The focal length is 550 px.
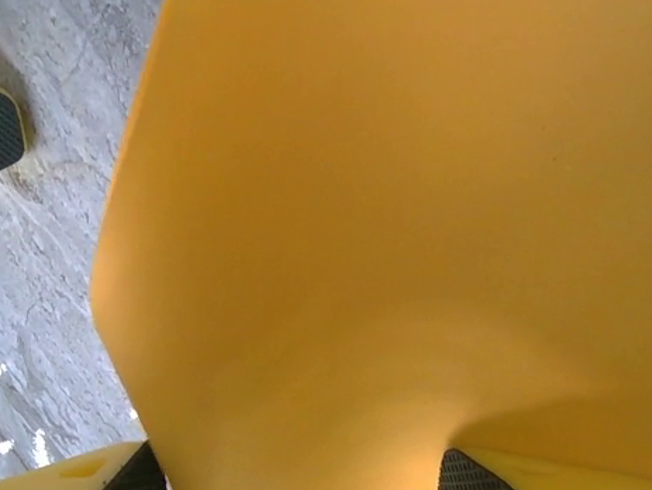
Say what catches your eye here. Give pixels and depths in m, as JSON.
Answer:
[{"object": "curled sheet", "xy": [449, 168], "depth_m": 0.071}]

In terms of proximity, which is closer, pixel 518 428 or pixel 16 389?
pixel 518 428

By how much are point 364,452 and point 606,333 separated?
0.139ft

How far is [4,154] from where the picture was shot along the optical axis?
0.122 meters

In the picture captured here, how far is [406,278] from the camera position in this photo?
7.8 cm

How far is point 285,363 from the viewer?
0.086m

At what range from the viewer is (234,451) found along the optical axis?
3.64 inches

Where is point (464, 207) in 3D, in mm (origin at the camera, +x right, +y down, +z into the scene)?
(18, -5, 72)

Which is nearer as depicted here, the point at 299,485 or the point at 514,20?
the point at 514,20

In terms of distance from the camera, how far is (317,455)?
0.303 feet

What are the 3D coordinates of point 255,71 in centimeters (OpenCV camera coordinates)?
(-0.9, -2.3, 7.3)

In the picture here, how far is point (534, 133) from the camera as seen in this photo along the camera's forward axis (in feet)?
0.220

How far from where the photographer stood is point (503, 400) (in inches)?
3.14

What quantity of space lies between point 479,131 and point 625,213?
0.020m

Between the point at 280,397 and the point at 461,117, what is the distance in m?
0.051

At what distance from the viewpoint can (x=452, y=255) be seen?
75 millimetres

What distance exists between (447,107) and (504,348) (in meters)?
0.034

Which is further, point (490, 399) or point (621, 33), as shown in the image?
point (490, 399)
